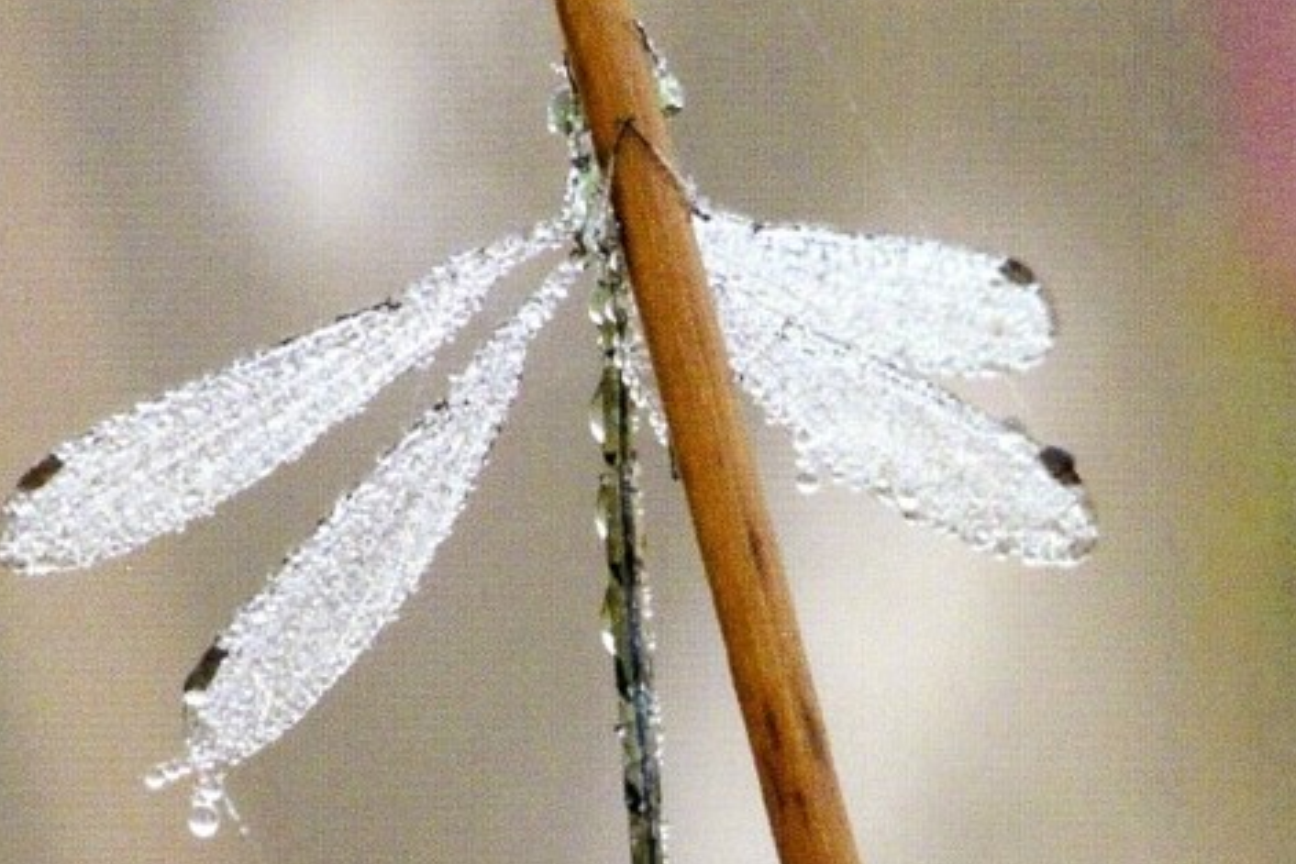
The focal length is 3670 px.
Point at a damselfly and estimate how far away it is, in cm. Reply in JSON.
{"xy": [383, 537], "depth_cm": 13.7}
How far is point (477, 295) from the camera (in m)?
0.136
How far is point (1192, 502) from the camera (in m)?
0.167
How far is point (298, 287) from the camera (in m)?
0.166
